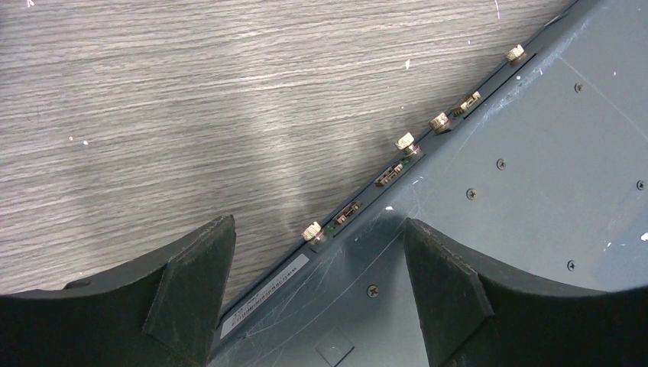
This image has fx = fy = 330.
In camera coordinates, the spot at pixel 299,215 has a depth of 185 mm.
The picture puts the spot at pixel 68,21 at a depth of 163 mm.
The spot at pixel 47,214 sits 157 mm from the camera.
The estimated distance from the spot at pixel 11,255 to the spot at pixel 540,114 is 274 mm.
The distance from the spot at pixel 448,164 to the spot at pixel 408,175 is 21 mm.
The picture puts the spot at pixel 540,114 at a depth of 177 mm.
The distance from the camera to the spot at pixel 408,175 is 160 mm.
